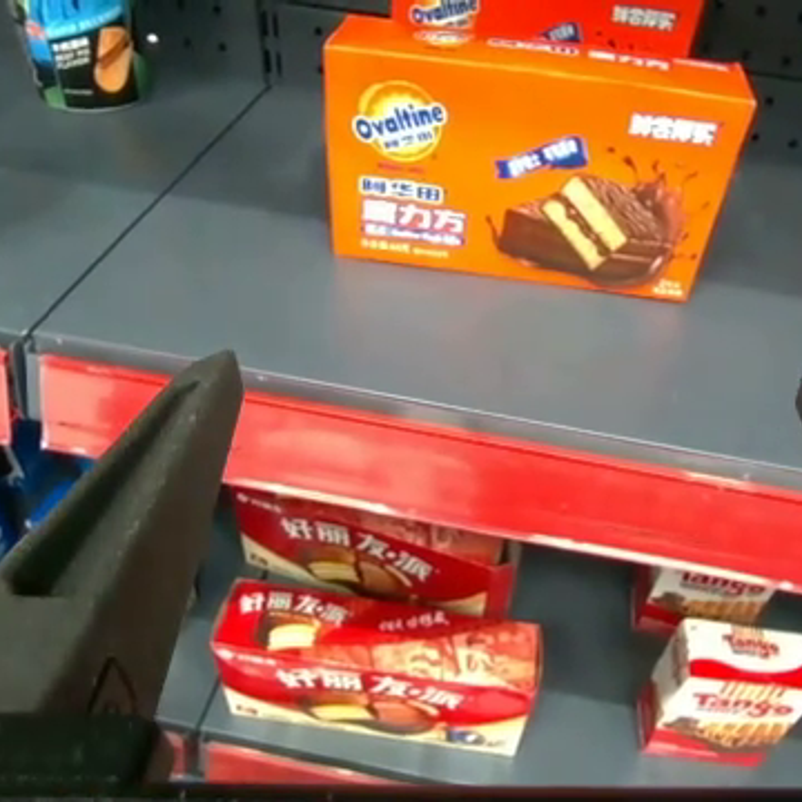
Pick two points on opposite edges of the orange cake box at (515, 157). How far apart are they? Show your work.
Real span: about 17.4 cm
Edges: (328, 133), (728, 186)
Span in the image = sqrt((728 - 328)^2 + (186 - 133)^2) = 403 px
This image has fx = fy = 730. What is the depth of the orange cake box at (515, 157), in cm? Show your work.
Depth = focal length * real span / span in the image = 730 * 17.4 / 403 = 31.5 cm
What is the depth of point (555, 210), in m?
0.33
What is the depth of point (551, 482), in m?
0.29
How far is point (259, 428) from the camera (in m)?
0.29
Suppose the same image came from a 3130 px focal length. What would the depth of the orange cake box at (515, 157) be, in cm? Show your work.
Depth = focal length * real span / span in the image = 3130 * 17.4 / 403 = 135.1 cm
